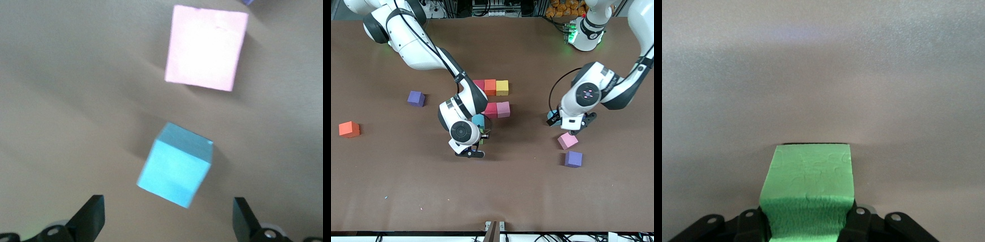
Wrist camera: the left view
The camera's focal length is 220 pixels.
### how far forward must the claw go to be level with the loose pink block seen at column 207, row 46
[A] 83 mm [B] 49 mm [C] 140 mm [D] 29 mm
D

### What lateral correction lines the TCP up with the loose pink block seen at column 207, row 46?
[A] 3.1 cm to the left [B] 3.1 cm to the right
B

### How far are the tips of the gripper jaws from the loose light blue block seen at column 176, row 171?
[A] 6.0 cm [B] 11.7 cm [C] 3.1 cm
A

